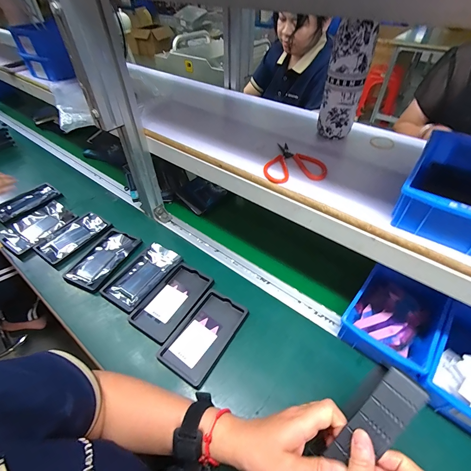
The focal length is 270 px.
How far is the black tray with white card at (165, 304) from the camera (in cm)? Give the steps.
Endpoints: (196, 270), (144, 334)
Physical size ≈ 16.5 cm
Size in pixels = √((196 - 144)² + (334 - 270)²) = 82 px
Depth = focal length · physical size / size in pixels = 270 · 16.5 / 82 = 54.3 cm
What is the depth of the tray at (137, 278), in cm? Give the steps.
Endpoints: (167, 248), (113, 304)
Physical size ≈ 16.6 cm
Size in pixels = √((167 - 113)² + (304 - 248)²) = 78 px
Depth = focal length · physical size / size in pixels = 270 · 16.6 / 78 = 57.5 cm
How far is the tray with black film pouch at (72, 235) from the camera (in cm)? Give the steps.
Endpoints: (42, 258), (101, 217)
Physical size ≈ 17.5 cm
Size in pixels = √((101 - 42)² + (258 - 217)²) = 72 px
Depth = focal length · physical size / size in pixels = 270 · 17.5 / 72 = 65.6 cm
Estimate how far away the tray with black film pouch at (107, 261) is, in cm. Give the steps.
Endpoints: (128, 235), (77, 287)
Physical size ≈ 16.7 cm
Size in pixels = √((128 - 77)² + (287 - 235)²) = 73 px
Depth = focal length · physical size / size in pixels = 270 · 16.7 / 73 = 61.8 cm
